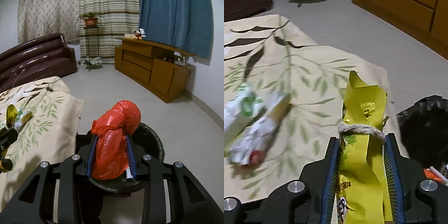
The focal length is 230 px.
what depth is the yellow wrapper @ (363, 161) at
10.1 cm
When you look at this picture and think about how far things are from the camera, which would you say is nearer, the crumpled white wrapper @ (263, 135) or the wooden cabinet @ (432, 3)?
the crumpled white wrapper
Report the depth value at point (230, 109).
20.2 cm
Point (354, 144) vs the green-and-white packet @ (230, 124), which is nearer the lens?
point (354, 144)
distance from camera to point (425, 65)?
131.3 cm
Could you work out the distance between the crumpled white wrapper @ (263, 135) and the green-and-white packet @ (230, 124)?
3.6 cm
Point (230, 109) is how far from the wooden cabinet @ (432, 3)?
144.7 cm
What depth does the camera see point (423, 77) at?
123.1 cm
